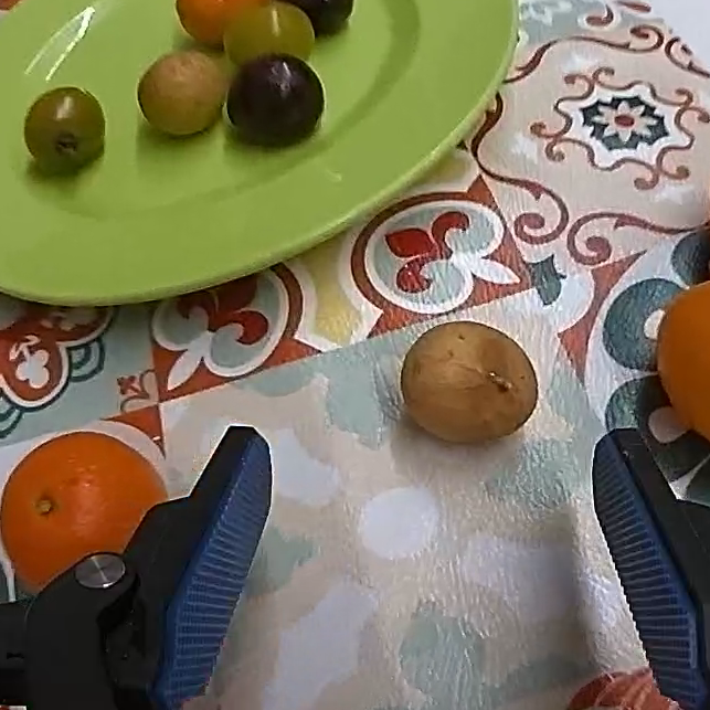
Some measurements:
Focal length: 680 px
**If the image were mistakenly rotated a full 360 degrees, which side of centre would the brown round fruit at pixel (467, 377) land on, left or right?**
right

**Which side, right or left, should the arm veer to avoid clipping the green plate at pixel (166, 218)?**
right

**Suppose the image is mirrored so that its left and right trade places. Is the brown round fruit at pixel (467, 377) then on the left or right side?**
left

